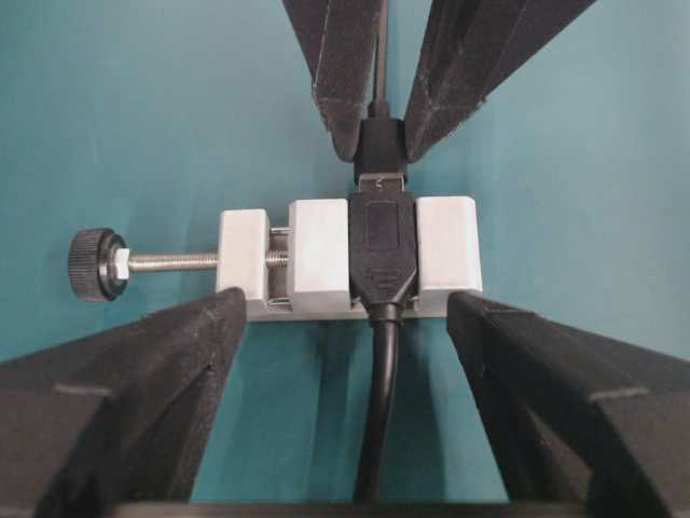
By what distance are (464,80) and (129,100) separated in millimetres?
118

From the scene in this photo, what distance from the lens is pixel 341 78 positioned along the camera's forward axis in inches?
5.63

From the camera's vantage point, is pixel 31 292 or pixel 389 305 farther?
pixel 31 292

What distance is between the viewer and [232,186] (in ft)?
0.669

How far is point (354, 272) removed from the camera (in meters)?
0.164

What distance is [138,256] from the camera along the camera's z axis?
0.586ft

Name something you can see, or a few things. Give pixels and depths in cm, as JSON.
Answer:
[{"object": "black knob", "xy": [91, 264], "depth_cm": 17.1}, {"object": "white block", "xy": [317, 253], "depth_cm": 16.6}]

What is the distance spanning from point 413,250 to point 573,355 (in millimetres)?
61

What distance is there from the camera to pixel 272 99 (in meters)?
0.215

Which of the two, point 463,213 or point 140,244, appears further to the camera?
point 140,244

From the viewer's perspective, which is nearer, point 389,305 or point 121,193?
point 389,305

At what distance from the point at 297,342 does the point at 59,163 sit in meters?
0.094

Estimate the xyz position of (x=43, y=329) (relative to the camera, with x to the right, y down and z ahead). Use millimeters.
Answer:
(-80, 21, 189)

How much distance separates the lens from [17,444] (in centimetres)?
8.8

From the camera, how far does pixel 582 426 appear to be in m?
0.100

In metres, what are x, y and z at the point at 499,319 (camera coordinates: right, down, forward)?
(0.033, 0.013, 0.135)

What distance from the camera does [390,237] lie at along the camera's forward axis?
16.7 centimetres

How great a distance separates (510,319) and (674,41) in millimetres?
138
